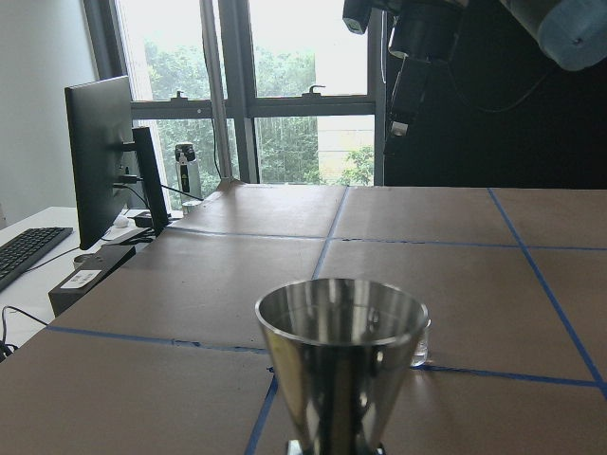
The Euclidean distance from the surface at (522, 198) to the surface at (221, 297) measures 84.4 centimeters.
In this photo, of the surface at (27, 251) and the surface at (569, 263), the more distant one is the surface at (27, 251).
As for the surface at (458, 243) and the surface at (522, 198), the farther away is the surface at (522, 198).
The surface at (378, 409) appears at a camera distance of 22.5 centimeters.
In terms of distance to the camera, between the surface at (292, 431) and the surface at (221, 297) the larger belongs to the surface at (221, 297).
